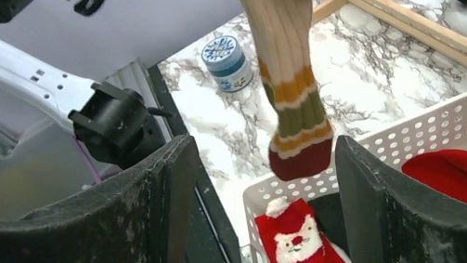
Left/right direction to push the red Santa sock at (299, 253) to the small blue-lidded jar at (227, 61): left.
Against the red Santa sock at (299, 253), in depth from the camera, the small blue-lidded jar at (227, 61) is farther.
The small blue-lidded jar at (227, 61) is the target; the vertical direction the red Santa sock at (299, 253) needs to travel in the image is up.
